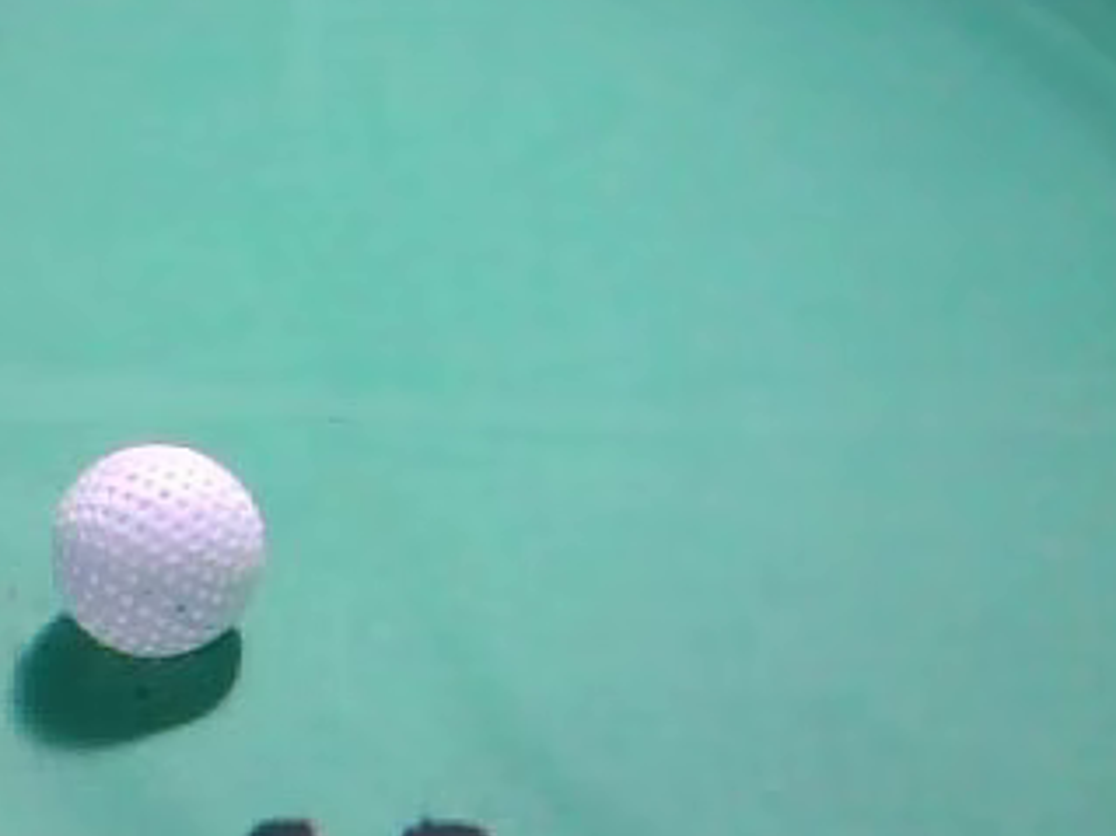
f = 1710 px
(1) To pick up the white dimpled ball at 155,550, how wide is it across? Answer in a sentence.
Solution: In reality, the white dimpled ball at 155,550 is 0.040 metres wide.
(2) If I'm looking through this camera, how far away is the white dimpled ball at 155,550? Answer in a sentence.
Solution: The white dimpled ball at 155,550 has a depth from the camera of 0.312 metres.
